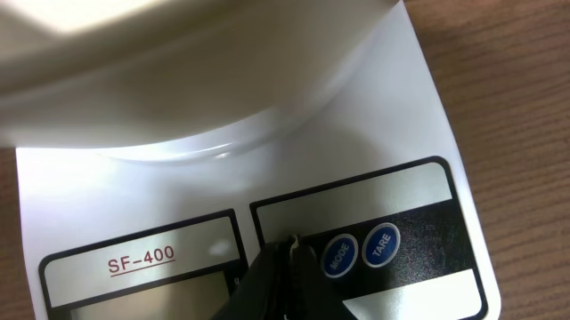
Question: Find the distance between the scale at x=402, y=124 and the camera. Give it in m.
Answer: Approximately 0.099 m.

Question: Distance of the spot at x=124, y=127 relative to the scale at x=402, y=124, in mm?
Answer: Approximately 93 mm.

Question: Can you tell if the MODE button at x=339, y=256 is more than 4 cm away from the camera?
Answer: Yes.

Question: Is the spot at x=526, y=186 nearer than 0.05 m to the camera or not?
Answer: No.

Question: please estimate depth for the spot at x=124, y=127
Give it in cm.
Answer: Approximately 9.5 cm.

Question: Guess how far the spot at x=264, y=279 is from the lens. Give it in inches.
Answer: Approximately 2.8 in.

